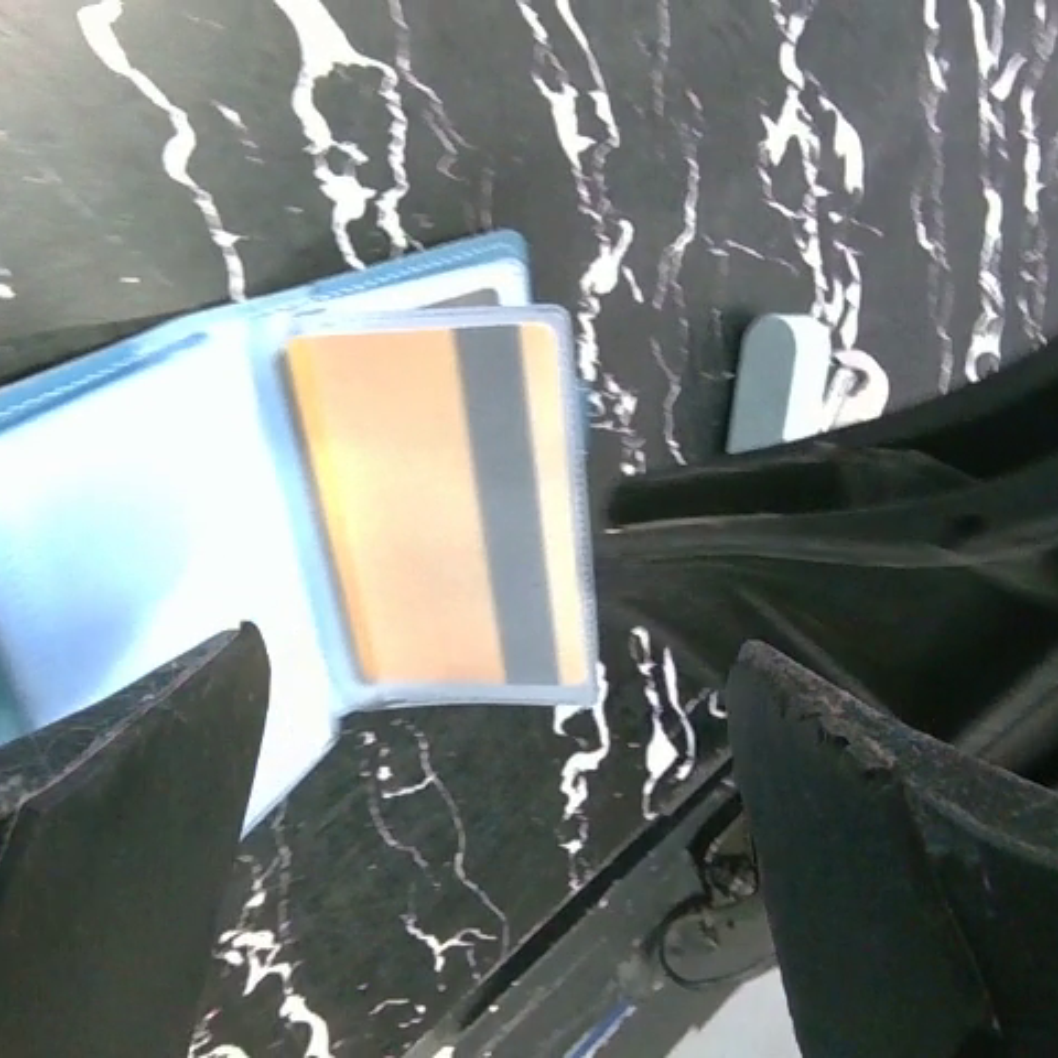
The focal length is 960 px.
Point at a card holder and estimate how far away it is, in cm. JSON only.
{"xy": [95, 519], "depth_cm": 16.0}
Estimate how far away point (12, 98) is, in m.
0.156
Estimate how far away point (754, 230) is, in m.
0.291
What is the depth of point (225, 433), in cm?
18.0
